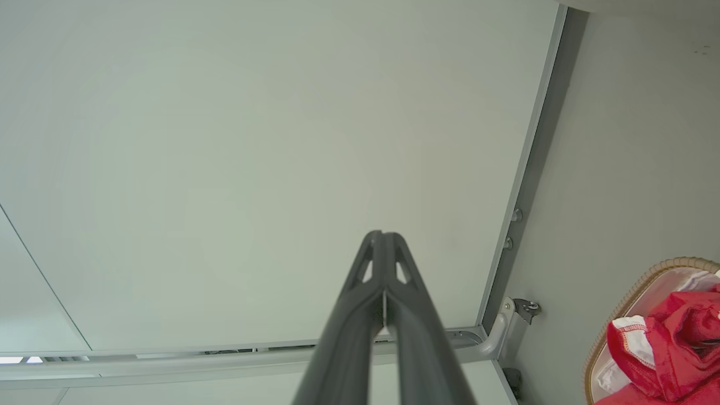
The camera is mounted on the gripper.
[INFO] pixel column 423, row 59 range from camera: 625 millimetres
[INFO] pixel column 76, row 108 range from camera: 620 millimetres
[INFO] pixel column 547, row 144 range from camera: 755 millimetres
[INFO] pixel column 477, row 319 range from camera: 979 millimetres
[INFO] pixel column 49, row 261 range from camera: 766 millimetres
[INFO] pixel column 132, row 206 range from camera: 720 millimetres
